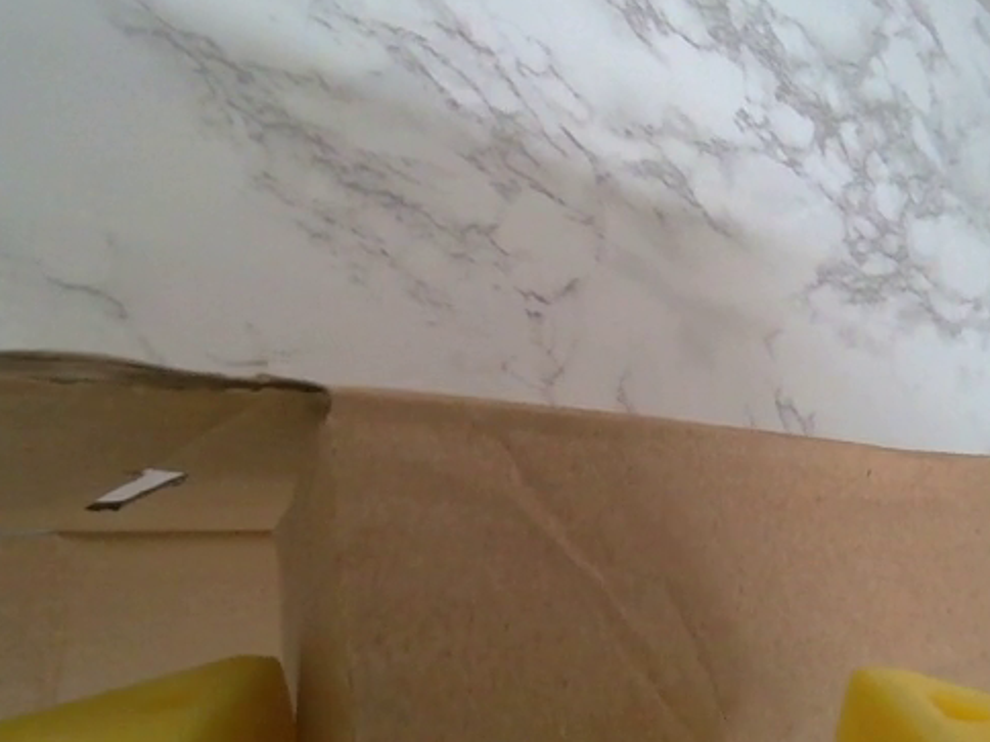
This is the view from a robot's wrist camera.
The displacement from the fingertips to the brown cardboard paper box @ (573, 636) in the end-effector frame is 0.1 cm to the right, 0.9 cm up and 0.2 cm forward.
